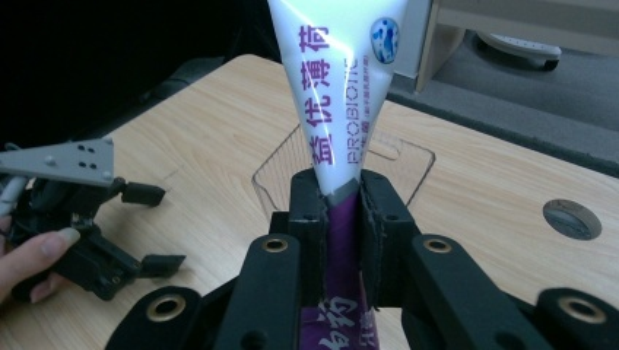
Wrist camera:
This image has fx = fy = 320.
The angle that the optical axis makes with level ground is 48°.
